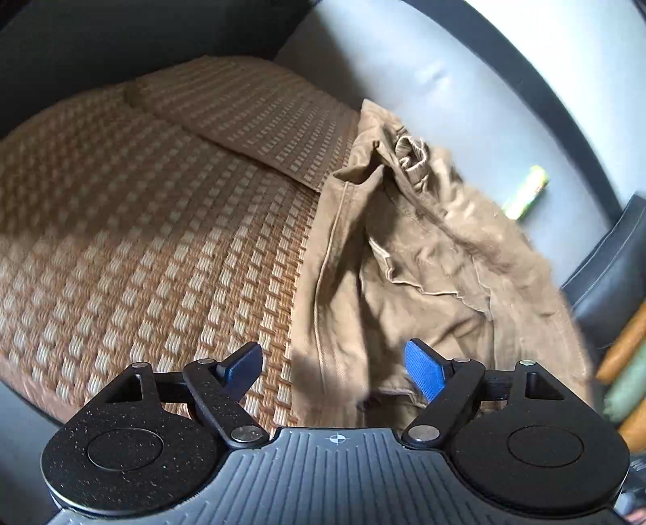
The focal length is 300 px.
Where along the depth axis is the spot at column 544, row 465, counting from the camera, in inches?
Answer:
1.5 in
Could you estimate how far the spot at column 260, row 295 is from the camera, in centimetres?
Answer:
18.9 cm
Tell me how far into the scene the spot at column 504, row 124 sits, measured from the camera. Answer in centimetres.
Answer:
62.3 cm
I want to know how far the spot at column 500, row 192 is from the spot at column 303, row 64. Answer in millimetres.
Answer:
626 mm
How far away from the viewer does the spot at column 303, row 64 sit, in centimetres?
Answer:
59.0 cm
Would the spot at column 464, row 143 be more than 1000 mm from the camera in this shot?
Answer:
No
